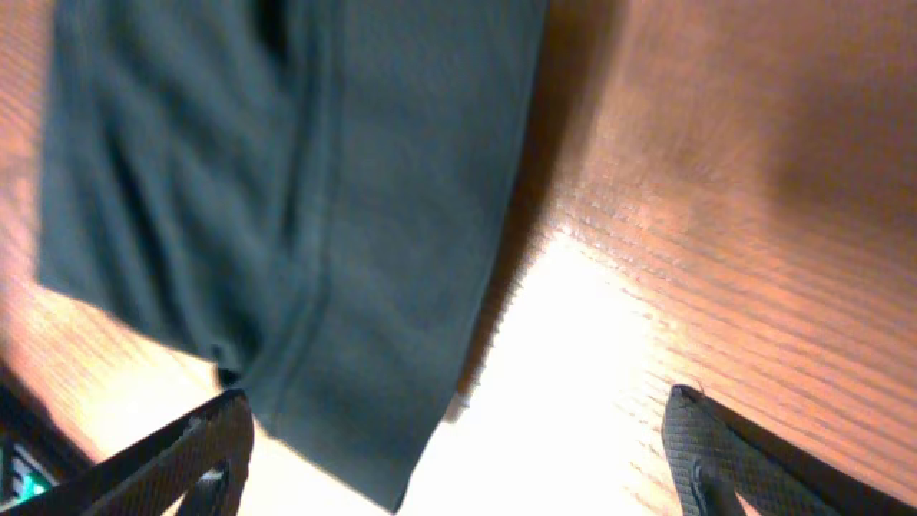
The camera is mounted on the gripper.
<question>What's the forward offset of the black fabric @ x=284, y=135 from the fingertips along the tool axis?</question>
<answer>125 mm forward.</answer>
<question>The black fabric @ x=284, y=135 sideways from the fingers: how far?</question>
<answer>Looks like 72 mm to the left.</answer>
